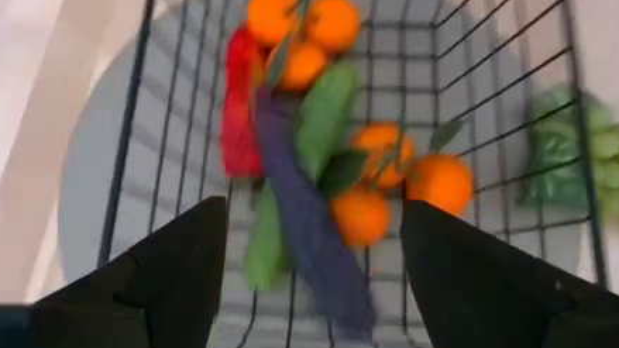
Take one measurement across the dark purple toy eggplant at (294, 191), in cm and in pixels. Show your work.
Actual size ~ 16.4 cm
Opposite edges: (255, 104), (360, 337)
Size in the image = sqrt((360 - 255)**2 + (337 - 104)**2) = 256 px
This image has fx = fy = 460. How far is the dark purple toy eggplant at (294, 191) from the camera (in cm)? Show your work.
Distance from the camera = focal length * actual size / size in the image = 460 * 16.4 / 256 = 29.5 cm
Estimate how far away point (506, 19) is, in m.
0.382
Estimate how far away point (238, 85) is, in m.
0.333
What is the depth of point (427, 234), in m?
0.089
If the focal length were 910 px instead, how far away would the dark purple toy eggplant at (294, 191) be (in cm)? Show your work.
Distance from the camera = focal length * actual size / size in the image = 910 * 16.4 / 256 = 58.3 cm
